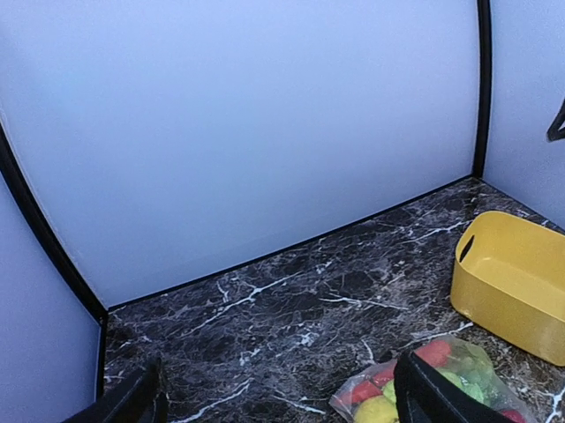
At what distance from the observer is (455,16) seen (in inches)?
23.33

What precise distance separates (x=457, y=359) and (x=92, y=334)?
0.73m

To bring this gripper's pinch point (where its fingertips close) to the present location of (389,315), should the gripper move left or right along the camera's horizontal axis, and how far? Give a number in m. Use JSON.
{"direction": "right", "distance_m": 0.202}

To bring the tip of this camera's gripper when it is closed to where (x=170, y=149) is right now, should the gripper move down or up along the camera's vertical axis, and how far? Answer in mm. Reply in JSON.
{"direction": "up", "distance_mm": 175}

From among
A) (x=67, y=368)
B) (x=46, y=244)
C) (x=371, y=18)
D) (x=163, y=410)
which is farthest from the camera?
(x=371, y=18)

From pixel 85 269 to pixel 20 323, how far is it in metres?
0.24

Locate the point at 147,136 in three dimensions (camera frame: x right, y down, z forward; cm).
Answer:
(-23.7, -14.4, 52.0)

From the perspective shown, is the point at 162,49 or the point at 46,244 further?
the point at 46,244

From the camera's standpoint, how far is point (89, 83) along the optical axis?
1.435 ft

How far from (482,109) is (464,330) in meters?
0.69

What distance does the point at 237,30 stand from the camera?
0.48 metres

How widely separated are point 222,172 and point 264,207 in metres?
0.13

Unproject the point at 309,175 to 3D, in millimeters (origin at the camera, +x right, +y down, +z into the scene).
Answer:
(77, -83, 671)

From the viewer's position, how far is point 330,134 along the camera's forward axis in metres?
0.64

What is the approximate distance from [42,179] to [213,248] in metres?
0.41

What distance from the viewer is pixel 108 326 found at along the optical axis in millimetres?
579

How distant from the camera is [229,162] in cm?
59.9

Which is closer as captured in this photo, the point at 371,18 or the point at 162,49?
the point at 162,49

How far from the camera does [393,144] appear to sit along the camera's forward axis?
2.324 ft

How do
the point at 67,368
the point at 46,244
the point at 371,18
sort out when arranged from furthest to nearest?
1. the point at 371,18
2. the point at 46,244
3. the point at 67,368

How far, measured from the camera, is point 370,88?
62.1 cm

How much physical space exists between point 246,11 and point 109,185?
0.42 m

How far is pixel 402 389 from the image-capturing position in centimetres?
8.5

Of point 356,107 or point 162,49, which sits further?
point 356,107

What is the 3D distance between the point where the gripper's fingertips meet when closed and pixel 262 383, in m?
0.40

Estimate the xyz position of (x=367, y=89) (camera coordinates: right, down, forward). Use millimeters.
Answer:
(208, -277, 620)

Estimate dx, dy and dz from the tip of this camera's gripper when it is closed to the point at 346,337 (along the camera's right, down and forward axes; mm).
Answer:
(119, 157, 385)
